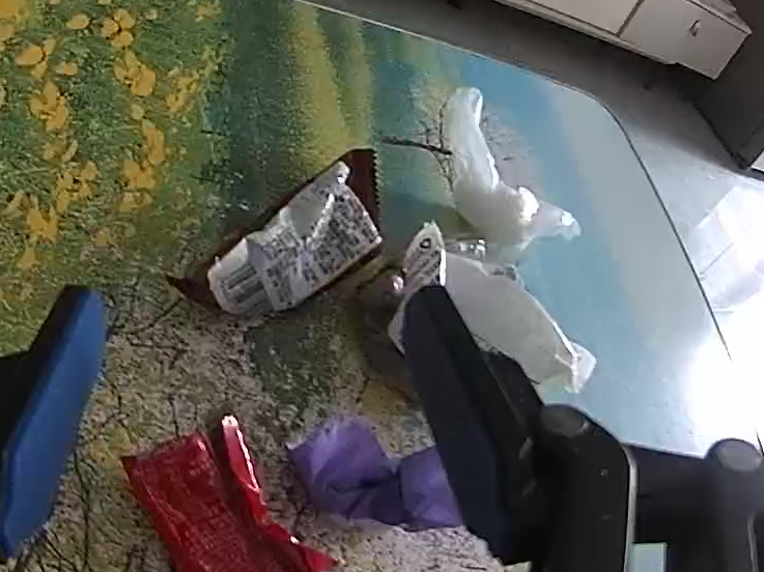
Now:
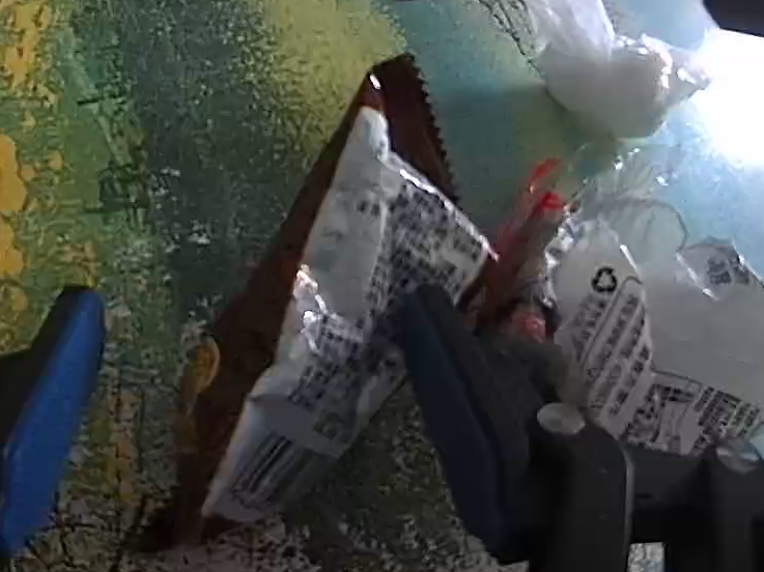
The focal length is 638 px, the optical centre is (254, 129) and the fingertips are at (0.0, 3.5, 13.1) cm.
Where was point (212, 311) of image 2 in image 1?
[239, 235]
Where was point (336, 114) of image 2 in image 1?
[326, 165]
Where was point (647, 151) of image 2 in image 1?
[515, 262]
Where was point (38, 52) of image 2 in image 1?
[186, 101]
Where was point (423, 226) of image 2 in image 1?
[349, 216]
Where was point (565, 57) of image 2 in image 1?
[467, 186]
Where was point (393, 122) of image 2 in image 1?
[352, 173]
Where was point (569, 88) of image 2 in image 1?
[467, 206]
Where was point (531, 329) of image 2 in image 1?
[392, 280]
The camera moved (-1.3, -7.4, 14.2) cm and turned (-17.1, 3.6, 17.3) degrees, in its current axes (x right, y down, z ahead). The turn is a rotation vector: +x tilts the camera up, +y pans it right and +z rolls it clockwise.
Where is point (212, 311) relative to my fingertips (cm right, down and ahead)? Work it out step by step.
In image 1: (239, 235)
Lens distortion: small
Without the rotation = (239, 235) rotated by (17.1, -3.6, -17.3) degrees = (203, 52)
Parallax in y = 52 - 311 = -259 px
Pixels from centre = 52 - 129 = -77 px
Depth = (focal length * move down - pixels from centre * move ahead) / parallax = (638 * (-7.4) - (-77) * 14.2) / (-259) = (-4721.2 - (-1093.4)) / (-259) = -3627.8 / (-259) = 14.0 cm
Right of the camera = (x - centre x) * depth / focal length = (212 - 254) * 14.0 / 638 = -0.9 cm
Down from the camera = (y - centre y) * depth / focal length = (311 - 129) * 14.0 / 638 = 4.0 cm
Offset = (right, down, depth) - fingertips = (-0.9, 4.0, 14.0) - (0.0, 3.5, 13.1) = (-0.9, 0.5, 0.9) cm
If I closed now, would that point be between the fingertips? maybe
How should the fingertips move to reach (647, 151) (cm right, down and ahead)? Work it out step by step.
In image 1: (515, 262)
Lens distortion: too large to triangulate
Depth: about 19.0 cm
Right of the camera: about 13.6 cm
Down from the camera: about 0.8 cm
Offset = (right, down, depth) - fingertips = (13.6, 0.8, 19.0) - (0.0, 3.5, 13.1) = (13.6, -2.7, 5.9) cm
If I closed now, would that point be between the fingertips? no
